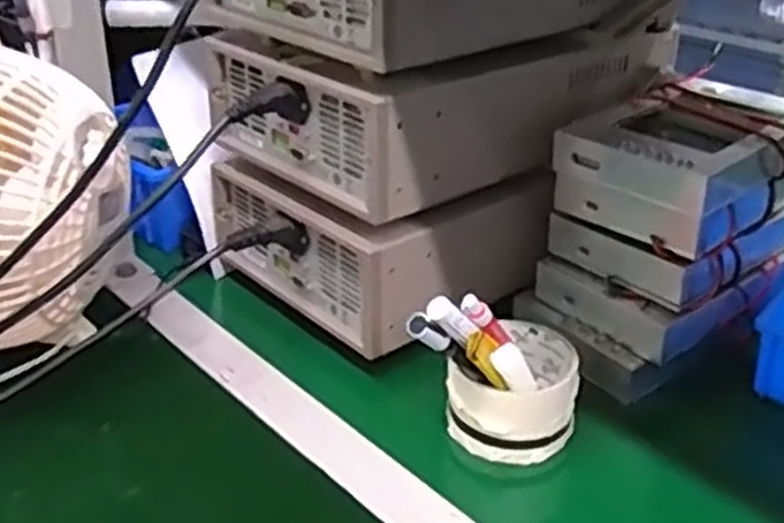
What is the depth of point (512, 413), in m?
0.561
